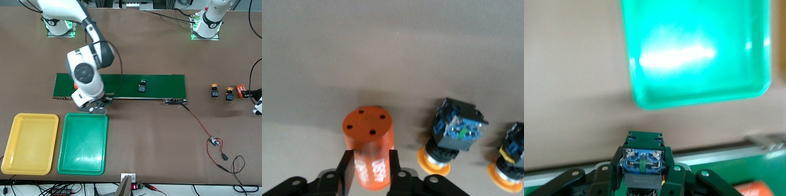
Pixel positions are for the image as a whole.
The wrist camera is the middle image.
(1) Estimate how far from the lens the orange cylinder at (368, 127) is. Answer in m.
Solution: 0.155 m.
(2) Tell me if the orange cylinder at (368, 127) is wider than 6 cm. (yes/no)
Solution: No.
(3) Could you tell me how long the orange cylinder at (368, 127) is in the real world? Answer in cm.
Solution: 8.2 cm.
